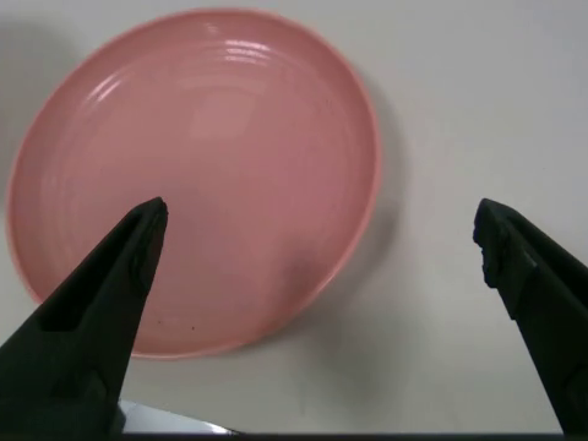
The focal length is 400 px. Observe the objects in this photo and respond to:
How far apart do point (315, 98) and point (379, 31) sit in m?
0.06

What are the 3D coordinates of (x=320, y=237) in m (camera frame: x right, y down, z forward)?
(0.012, 0.007, 0.180)

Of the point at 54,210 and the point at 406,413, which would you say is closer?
the point at 406,413

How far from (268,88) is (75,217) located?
0.385 ft

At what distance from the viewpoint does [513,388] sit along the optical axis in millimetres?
151

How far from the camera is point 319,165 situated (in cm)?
18.8

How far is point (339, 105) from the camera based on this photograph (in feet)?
0.60

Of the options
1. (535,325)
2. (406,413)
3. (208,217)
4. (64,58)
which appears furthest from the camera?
(64,58)

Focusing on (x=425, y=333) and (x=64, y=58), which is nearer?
(x=425, y=333)

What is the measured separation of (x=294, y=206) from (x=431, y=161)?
6.7 cm

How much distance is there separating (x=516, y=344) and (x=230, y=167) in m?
0.15

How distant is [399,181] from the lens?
7.30 inches

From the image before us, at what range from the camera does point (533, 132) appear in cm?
18.4

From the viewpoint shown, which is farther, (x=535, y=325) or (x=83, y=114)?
(x=83, y=114)

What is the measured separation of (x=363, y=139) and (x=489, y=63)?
0.271 feet

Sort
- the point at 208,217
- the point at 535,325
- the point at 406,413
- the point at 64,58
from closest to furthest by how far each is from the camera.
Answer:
the point at 535,325, the point at 406,413, the point at 208,217, the point at 64,58

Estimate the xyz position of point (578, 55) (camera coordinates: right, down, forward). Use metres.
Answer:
(0.138, -0.080, 0.193)

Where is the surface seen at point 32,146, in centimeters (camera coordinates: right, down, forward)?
(-13.0, -3.7, 19.9)

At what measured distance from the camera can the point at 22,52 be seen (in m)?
0.25

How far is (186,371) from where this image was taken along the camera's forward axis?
17.3cm

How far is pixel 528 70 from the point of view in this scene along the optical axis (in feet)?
0.64

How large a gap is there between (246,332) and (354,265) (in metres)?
0.05

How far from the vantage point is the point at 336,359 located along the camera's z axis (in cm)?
16.5
